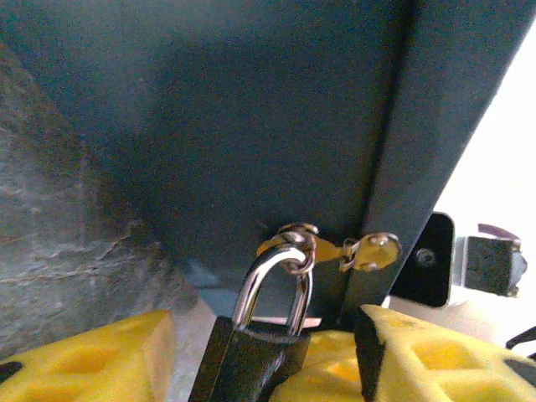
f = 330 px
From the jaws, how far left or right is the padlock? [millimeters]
Left: 5 millimeters.
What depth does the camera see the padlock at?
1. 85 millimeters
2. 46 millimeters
1
